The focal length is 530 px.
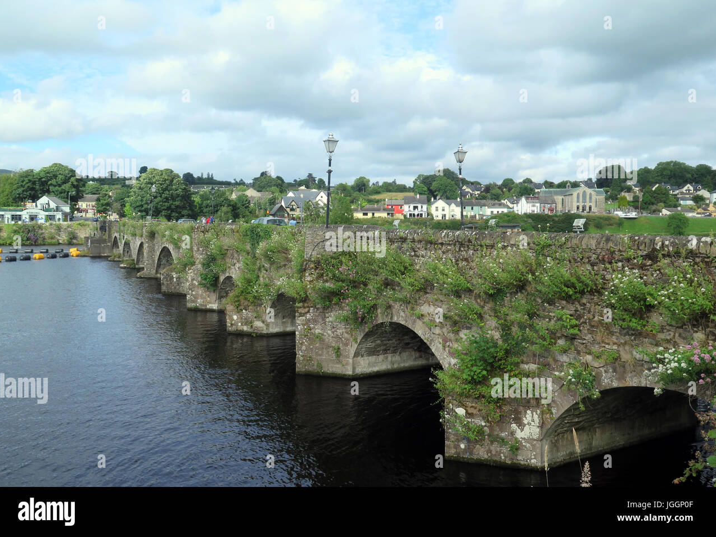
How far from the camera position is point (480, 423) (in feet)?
47.8

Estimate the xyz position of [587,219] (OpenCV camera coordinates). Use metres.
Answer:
(13.97, -3.01, 32.57)

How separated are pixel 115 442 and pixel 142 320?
20457 mm

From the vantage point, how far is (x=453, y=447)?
15.2 metres

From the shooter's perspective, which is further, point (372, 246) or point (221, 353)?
point (221, 353)

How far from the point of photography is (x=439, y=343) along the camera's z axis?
662 inches

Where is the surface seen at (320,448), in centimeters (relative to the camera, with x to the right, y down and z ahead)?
(-119, 568, 1684)

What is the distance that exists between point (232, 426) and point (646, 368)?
43.4 feet

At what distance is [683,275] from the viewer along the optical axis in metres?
10.7

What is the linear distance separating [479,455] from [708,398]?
619 cm

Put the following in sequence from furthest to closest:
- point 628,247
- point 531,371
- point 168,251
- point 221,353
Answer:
point 168,251 → point 221,353 → point 531,371 → point 628,247

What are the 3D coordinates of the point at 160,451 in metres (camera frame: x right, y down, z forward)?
(-6.18, 5.72, 16.63)

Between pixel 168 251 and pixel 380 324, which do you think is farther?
pixel 168 251

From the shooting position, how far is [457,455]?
1509 cm

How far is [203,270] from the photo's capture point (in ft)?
123

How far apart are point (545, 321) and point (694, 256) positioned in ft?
12.3

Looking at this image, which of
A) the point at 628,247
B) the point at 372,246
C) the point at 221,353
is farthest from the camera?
the point at 221,353

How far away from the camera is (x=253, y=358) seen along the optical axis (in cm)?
2708

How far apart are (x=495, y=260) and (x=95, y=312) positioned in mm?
34048

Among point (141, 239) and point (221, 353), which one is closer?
point (221, 353)

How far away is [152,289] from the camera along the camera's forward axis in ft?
166

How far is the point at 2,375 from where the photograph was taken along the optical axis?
24.4m

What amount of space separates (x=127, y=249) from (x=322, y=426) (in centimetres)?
7003
